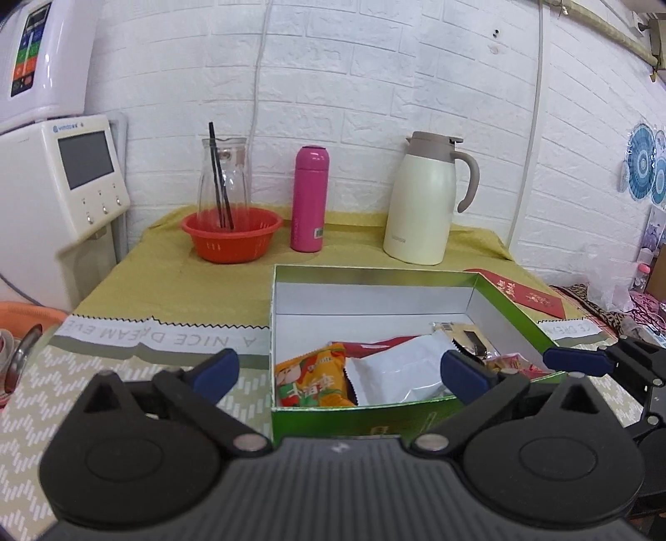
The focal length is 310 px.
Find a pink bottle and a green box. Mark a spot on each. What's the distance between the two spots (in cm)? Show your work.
Pink bottle: at (311, 179), depth ~ 53.6 cm
Green box: at (320, 305), depth ~ 38.4 cm
Difference across the image ~ 21.1 cm
Depth difference = 53.6 - 38.4 = 15.2 cm
Total distance = sqrt(difference across the image**2 + depth difference**2) = sqrt(21.1**2 + 15.2**2) = 26.0 cm
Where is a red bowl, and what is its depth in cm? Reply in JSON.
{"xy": [216, 246], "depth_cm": 47.0}
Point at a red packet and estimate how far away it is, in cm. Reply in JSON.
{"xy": [535, 299], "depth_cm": 51.0}
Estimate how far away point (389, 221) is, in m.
0.618
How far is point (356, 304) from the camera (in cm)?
39.2
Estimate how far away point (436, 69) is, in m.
0.545
